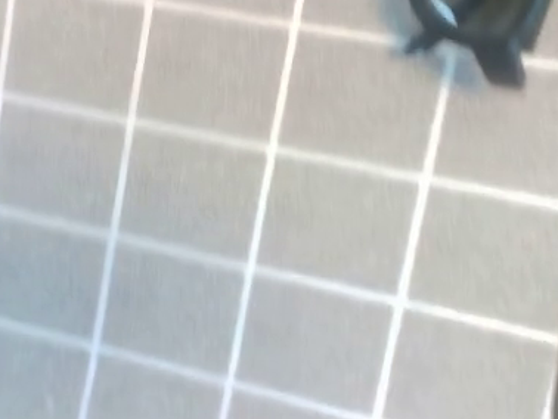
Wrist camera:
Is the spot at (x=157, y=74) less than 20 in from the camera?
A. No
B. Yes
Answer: B. Yes
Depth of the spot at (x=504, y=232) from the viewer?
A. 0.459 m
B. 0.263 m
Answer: B. 0.263 m
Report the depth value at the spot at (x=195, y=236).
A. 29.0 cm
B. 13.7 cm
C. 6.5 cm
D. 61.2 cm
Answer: A. 29.0 cm
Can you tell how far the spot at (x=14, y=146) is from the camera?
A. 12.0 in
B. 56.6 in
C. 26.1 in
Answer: A. 12.0 in
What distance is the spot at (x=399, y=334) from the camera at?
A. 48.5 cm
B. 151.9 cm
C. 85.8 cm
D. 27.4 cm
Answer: D. 27.4 cm
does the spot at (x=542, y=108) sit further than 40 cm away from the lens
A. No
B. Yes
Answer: A. No
